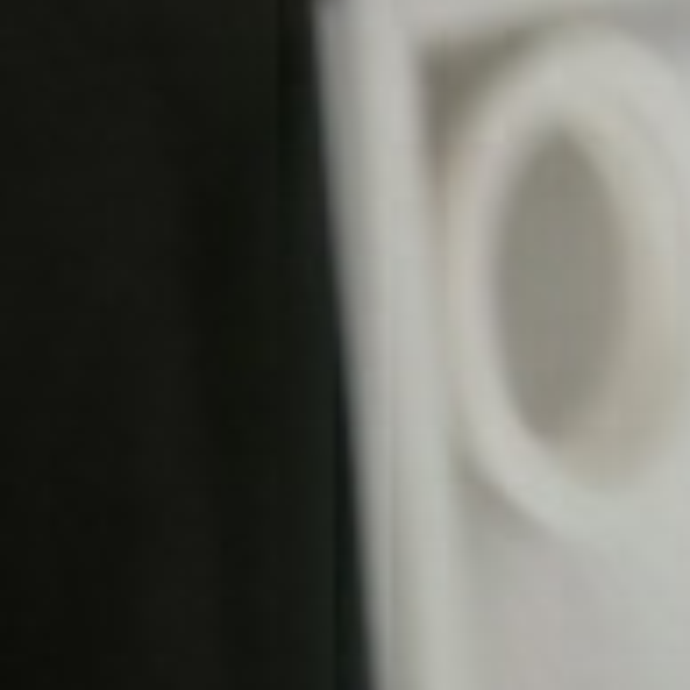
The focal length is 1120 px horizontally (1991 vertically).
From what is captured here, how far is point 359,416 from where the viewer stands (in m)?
0.16

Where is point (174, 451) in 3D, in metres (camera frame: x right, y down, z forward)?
(-0.024, 0.008, 0.158)

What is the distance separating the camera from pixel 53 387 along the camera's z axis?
155 mm

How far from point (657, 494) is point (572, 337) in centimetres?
2.8

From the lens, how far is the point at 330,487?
0.529ft

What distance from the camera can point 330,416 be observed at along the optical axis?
16.1 cm

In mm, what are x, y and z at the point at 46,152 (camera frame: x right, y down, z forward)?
(-42, -15, 155)

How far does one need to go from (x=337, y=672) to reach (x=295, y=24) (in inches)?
2.06

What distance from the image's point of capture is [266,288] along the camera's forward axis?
0.16 metres

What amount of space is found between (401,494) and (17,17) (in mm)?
66

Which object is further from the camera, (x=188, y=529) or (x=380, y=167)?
(x=188, y=529)

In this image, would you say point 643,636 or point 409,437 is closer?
point 409,437

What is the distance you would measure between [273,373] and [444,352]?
3.4 cm

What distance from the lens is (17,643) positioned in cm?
15.5

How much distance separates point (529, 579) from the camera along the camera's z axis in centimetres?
16.5

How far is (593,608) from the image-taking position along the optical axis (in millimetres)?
166

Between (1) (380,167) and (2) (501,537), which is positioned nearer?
(1) (380,167)

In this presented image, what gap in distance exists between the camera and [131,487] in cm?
15.7

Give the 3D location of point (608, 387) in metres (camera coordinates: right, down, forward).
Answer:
(0.035, 0.003, 0.157)

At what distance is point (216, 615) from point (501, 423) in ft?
0.15
